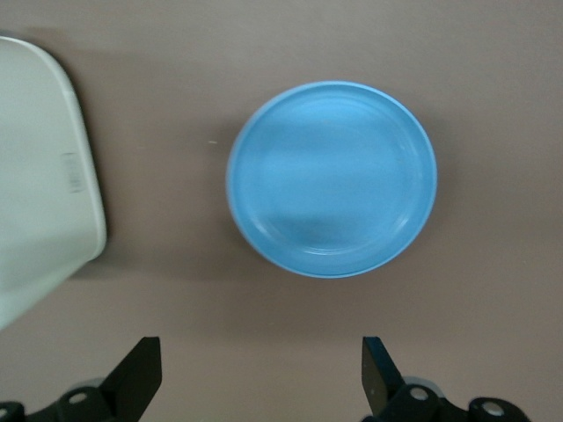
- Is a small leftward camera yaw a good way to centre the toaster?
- Yes.
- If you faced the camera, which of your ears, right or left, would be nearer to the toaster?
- Right.
